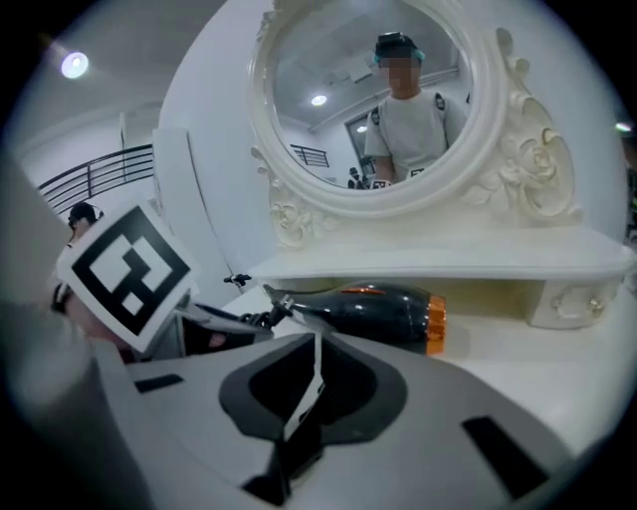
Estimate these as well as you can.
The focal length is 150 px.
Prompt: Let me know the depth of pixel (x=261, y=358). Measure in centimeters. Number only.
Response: 6.6

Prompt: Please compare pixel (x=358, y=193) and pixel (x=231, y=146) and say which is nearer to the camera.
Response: pixel (x=358, y=193)

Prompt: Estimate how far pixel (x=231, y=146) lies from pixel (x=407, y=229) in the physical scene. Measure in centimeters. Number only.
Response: 66.5

